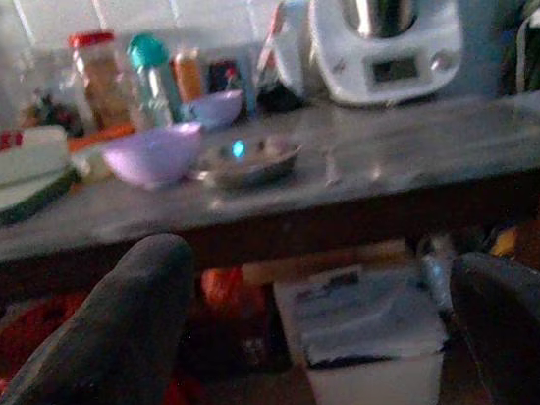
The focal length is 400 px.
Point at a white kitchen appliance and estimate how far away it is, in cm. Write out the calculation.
Position in the image: (371, 64)
Edges: (314, 52), (460, 52)
Size in pixels = 460 - 314 = 146 px
Physical size ≈ 28.2 cm
Distance = focal length × physical size / size in pixels = 400 × 28.2 / 146 = 77.3 cm
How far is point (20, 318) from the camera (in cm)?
78.0
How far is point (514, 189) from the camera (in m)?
0.447
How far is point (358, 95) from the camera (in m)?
0.757
